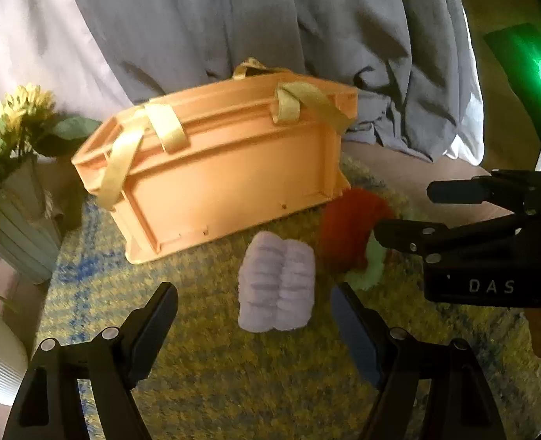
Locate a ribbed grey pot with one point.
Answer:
[15, 230]

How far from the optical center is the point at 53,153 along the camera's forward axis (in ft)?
0.859

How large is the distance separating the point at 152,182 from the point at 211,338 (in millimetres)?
149

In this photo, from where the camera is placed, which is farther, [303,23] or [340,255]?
[303,23]

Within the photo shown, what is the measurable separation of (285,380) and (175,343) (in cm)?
9.7

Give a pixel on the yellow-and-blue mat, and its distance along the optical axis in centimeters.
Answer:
(257, 386), 14.7 centimeters

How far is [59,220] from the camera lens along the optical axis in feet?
0.977

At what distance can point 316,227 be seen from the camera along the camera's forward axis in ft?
0.884

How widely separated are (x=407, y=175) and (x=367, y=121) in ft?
0.475

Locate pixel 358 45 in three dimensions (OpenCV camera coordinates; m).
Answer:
(0.175, -0.332, 0.346)

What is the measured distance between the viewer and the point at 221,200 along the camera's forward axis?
246mm

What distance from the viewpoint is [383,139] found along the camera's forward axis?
1.413ft

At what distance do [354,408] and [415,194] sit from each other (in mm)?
299

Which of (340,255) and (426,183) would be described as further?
(426,183)

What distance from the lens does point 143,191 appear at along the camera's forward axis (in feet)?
0.659

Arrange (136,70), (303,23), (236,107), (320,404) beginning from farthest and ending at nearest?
1. (303,23)
2. (136,70)
3. (236,107)
4. (320,404)

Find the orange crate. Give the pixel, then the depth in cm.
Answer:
(218, 175), 22.5 cm

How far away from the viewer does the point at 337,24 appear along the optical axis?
1.010 ft

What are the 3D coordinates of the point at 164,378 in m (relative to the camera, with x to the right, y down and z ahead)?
(-0.083, 0.129, 0.149)

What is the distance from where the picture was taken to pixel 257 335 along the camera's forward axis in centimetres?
18.1
